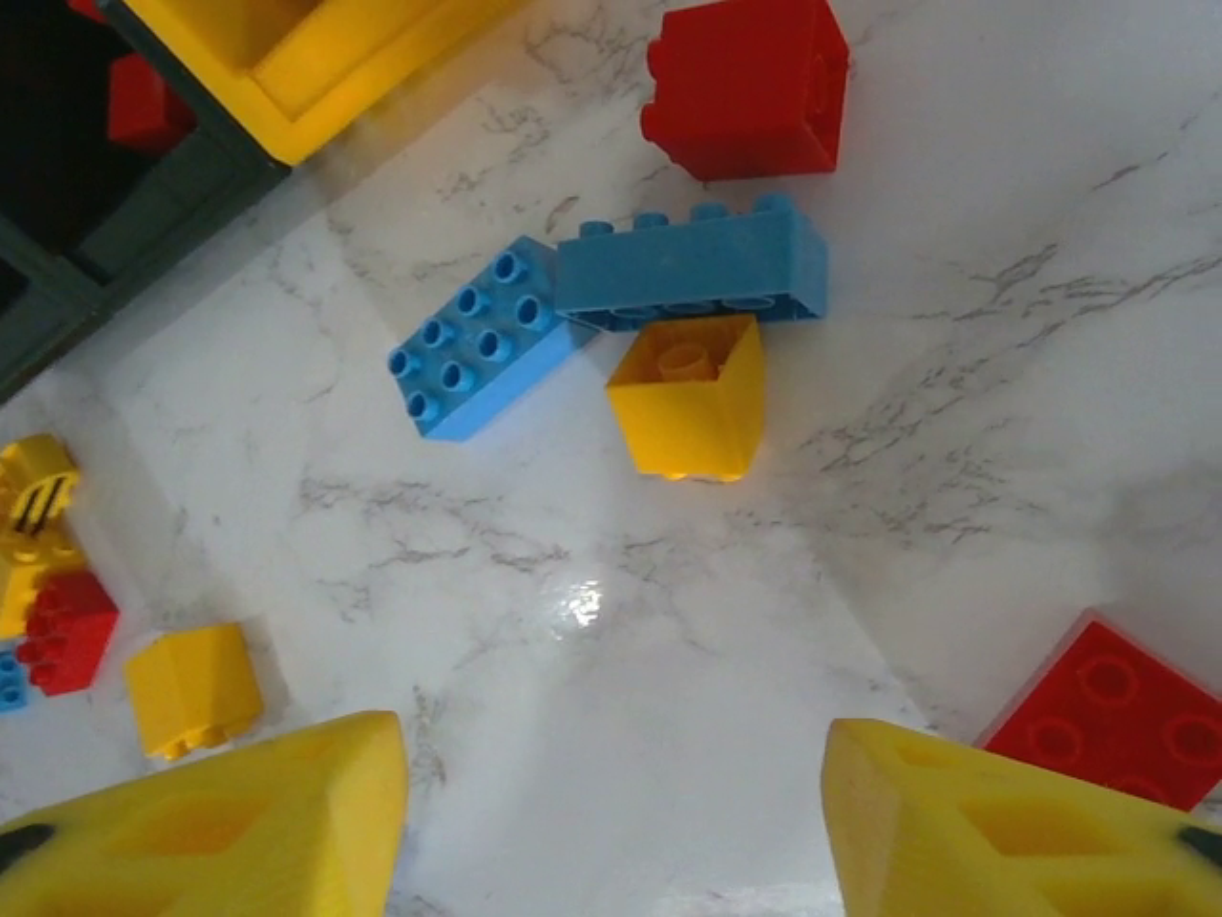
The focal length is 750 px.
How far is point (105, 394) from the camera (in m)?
0.365
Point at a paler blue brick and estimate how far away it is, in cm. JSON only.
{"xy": [472, 350], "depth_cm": 22.6}
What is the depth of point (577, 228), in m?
0.231
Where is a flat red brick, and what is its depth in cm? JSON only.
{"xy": [1100, 709], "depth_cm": 14.6}
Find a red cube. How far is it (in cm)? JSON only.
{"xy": [745, 88], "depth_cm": 17.2}
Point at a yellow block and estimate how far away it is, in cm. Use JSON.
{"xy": [690, 394], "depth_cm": 17.9}
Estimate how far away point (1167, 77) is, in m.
0.158
